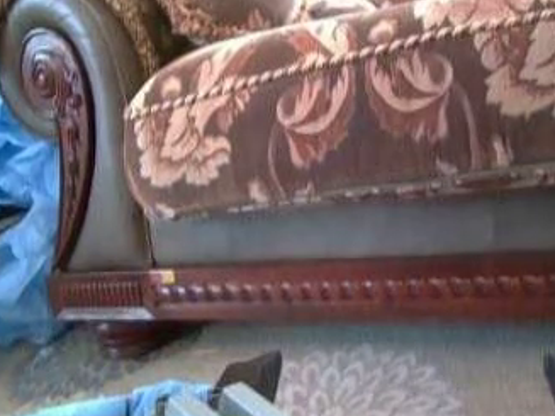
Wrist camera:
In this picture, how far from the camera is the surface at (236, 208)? 38.1 in
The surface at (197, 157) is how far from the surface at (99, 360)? 20.0 in
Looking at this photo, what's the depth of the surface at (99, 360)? 50.5 in
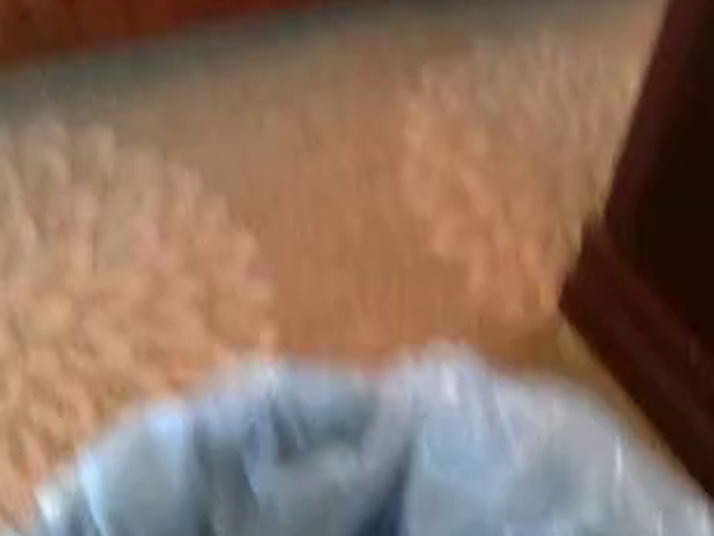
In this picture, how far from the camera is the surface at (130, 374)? 22.7 in
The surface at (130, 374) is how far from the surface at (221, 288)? 3.9 in
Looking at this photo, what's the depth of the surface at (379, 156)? 30.7 in
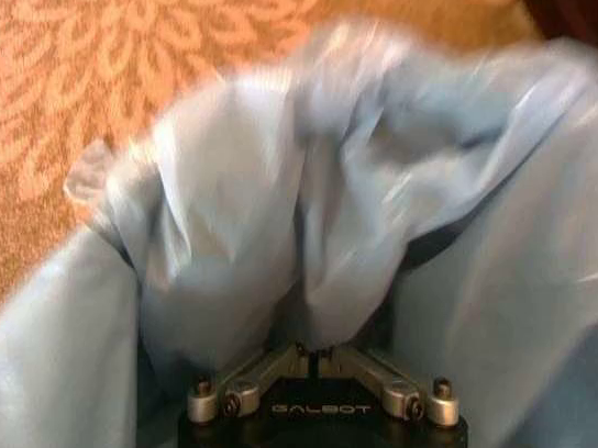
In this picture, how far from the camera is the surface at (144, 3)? 15.9 in
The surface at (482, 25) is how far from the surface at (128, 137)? 16.7 in
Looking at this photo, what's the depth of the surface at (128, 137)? 14.4 in
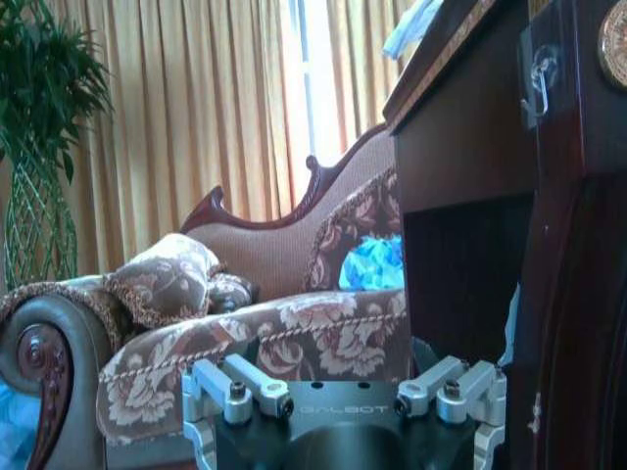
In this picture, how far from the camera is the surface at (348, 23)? 98.0 in
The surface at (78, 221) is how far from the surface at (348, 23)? 94.5 in
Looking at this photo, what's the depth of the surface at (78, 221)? 97.0 in
